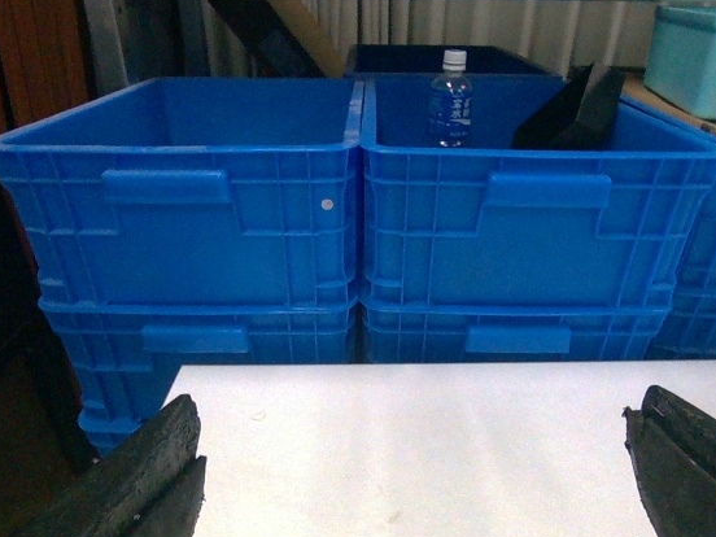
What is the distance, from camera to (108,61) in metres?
0.705

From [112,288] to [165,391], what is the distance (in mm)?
128

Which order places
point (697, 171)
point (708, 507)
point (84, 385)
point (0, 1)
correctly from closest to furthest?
point (708, 507)
point (697, 171)
point (84, 385)
point (0, 1)

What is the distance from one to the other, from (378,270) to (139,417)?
1.042 feet

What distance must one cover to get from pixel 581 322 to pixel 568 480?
0.590 ft

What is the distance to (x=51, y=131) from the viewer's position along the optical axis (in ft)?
1.667

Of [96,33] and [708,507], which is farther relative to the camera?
[96,33]

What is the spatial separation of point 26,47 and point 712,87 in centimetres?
87.9

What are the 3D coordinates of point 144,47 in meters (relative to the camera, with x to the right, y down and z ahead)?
(-0.309, -0.321, 0.786)

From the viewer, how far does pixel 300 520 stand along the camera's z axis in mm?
356

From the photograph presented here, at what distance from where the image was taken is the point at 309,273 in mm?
487

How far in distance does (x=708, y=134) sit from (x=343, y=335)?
0.398 meters

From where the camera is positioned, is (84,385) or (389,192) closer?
(389,192)

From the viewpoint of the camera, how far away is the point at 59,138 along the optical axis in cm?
51.8

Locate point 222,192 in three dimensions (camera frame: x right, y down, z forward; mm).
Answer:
(-109, -61, 431)

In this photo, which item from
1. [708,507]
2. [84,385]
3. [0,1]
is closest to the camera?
[708,507]

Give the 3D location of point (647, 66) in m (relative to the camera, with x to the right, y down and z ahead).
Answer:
(0.402, -0.280, 0.727)

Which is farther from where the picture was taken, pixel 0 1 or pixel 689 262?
pixel 0 1

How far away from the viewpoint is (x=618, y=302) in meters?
0.499

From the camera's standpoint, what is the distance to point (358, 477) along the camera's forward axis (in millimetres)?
388

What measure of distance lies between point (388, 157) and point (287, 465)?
0.260 m

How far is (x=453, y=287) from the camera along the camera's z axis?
49.9 cm

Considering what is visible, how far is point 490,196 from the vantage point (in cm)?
43.7
